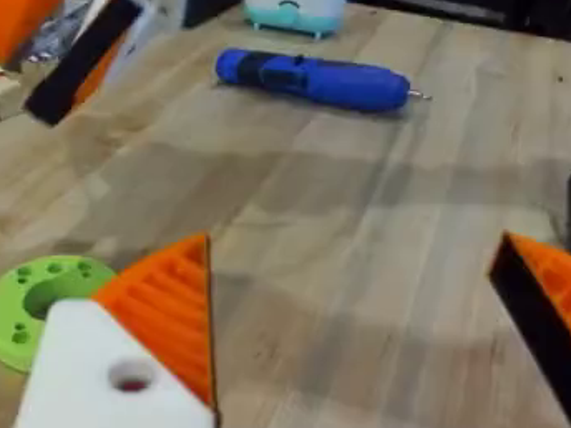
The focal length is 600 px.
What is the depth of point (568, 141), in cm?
60.5
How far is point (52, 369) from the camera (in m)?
0.154
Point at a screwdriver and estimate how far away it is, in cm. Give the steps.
Pixel: (316, 82)
Endpoints: (214, 67), (410, 94)
Size in pixels = √((410 - 214)² + (94 - 67)²) = 198 px
True size ≈ 20.7 cm
Distance = focal length × true size / size in pixels = 600 × 20.7 / 198 = 62.7 cm
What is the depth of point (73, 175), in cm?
51.5
